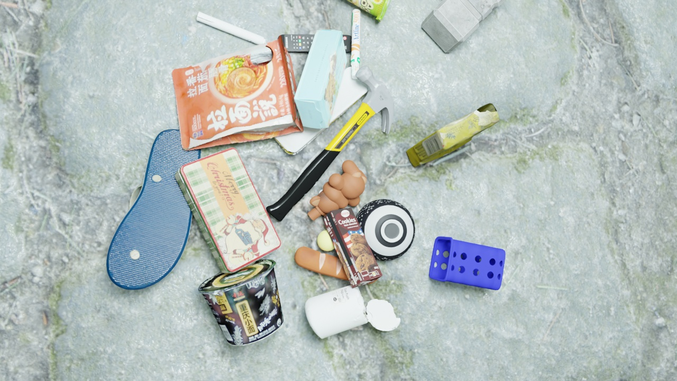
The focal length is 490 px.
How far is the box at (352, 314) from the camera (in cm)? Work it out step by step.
Endpoints: (306, 316), (393, 306)
Actual span: about 16.2 cm
Span in pixels = sqrt((393 - 306)^2 + (316 - 306)^2) = 88 px
Distance from the camera = focal length * actual span / span in pixels = 490 * 16.2 / 88 = 90.2 cm
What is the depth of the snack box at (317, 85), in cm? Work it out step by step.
Endpoints: (333, 29), (305, 127)
Actual span: about 18.3 cm
Span in pixels = sqrt((333 - 305)^2 + (127 - 29)^2) = 102 px
Distance from the camera = focal length * actual span / span in pixels = 490 * 18.3 / 102 = 87.9 cm
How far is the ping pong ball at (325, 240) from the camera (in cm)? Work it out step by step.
Endpoints: (321, 231), (331, 251)
Actual span: about 4.1 cm
Span in pixels = sqrt((331 - 321)^2 + (251 - 231)^2) = 22 px
Distance from the camera = focal length * actual span / span in pixels = 490 * 4.1 / 22 = 91.3 cm
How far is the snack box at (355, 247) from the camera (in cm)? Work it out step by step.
Endpoints: (335, 209), (368, 283)
Actual span: about 14.7 cm
Span in pixels = sqrt((368 - 335)^2 + (283 - 209)^2) = 81 px
Distance from the camera = focal length * actual span / span in pixels = 490 * 14.7 / 81 = 88.9 cm
